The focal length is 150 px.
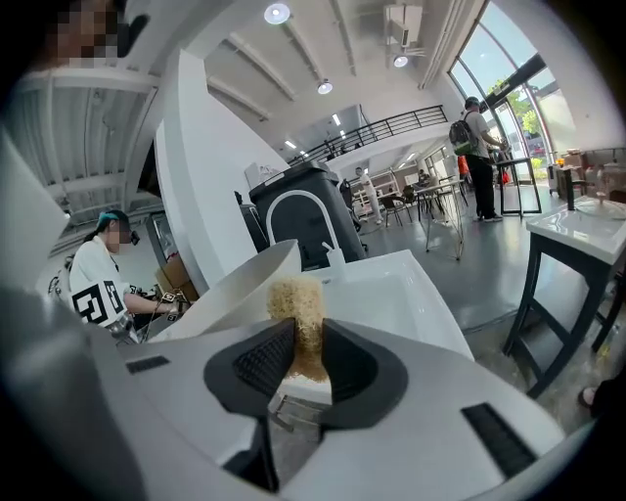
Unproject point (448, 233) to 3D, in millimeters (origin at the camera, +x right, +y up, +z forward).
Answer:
(1920, 182, 1622)

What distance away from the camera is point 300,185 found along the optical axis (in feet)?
2.65

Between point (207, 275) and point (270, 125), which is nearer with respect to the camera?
point (207, 275)

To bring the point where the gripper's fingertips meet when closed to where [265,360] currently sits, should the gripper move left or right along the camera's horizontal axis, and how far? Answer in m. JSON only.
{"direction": "left", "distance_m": 0.019}

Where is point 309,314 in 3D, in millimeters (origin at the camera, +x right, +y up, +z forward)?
(-1, -50, 102)

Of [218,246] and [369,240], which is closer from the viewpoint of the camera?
[218,246]

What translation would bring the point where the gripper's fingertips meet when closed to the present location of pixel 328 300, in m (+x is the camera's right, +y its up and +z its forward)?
(0.061, -0.125, 0.354)

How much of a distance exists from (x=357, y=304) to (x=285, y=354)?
1.123 feet

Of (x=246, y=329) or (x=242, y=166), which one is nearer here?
(x=246, y=329)

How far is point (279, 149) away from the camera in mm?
5225

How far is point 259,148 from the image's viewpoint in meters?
2.54

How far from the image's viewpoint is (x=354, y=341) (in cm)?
6.9

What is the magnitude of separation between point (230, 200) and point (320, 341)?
80.1cm

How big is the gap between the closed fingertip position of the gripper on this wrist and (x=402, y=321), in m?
0.27

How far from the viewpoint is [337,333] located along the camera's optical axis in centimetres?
8.2

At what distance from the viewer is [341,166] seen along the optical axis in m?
5.50

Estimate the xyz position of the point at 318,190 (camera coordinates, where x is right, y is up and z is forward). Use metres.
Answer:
(0.039, 0.318, 0.802)

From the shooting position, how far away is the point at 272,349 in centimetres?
7.6

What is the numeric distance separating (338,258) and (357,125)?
7180 millimetres

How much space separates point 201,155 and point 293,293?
33.93 inches

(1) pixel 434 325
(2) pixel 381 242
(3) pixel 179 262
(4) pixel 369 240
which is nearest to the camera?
(1) pixel 434 325

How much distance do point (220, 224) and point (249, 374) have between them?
0.71 m

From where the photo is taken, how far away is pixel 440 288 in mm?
915

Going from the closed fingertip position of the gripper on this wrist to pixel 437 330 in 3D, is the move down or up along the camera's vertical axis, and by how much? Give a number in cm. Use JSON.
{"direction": "down", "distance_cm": 9.1}

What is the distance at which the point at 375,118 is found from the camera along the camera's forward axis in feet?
14.81

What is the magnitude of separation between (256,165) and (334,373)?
2.48 m

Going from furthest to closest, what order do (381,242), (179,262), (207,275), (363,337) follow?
(381,242), (179,262), (207,275), (363,337)
